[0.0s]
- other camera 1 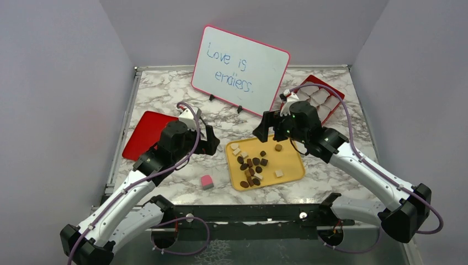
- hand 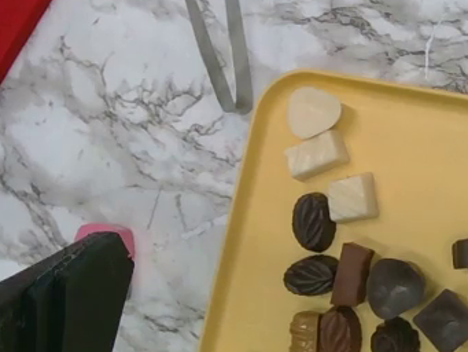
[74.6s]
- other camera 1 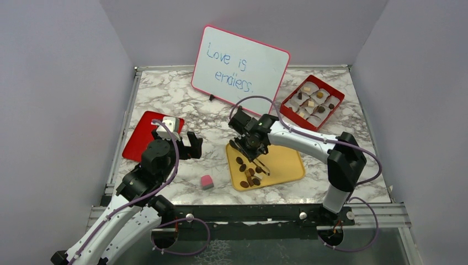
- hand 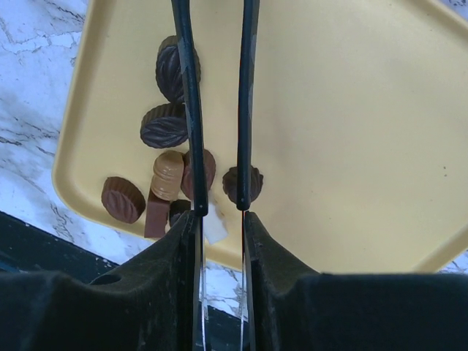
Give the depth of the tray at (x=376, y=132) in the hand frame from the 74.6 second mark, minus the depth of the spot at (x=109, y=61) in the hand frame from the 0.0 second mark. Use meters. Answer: -0.264
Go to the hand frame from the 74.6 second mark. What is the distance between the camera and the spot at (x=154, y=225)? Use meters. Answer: 0.225
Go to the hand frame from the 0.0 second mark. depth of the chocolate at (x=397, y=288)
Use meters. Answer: 0.315
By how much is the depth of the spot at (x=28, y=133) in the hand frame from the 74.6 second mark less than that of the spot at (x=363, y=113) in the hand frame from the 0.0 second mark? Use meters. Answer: 0.145
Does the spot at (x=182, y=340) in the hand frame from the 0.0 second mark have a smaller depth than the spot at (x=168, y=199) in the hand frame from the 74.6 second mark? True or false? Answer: False.
